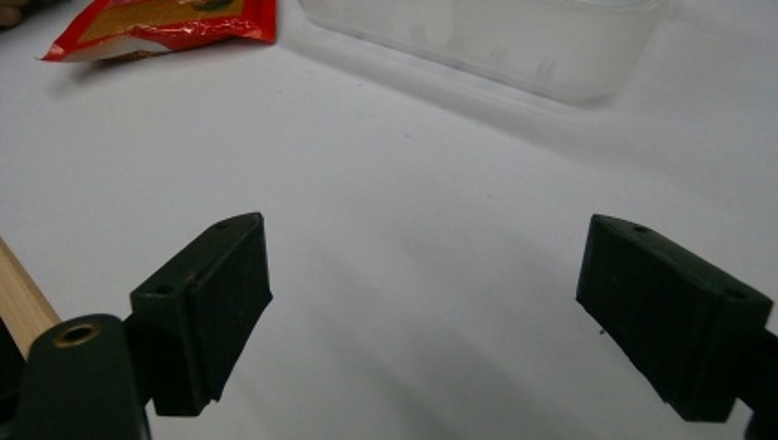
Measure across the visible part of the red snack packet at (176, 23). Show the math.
Real size ≈ 14.8 cm
Endpoints: (65, 32), (273, 17)
Size in pixels = sqrt((273 - 65)^2 + (32 - 17)^2) = 209 px
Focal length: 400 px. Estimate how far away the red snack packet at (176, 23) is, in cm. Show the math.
Distance from the camera = focal length * real size / size in pixels = 400 * 14.8 / 209 = 28.3 cm
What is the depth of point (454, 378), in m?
0.127
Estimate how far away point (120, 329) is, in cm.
6.2
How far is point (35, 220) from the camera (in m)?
0.196
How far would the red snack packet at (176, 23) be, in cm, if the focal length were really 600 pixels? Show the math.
Distance from the camera = focal length * real size / size in pixels = 600 * 14.8 / 209 = 42.5 cm
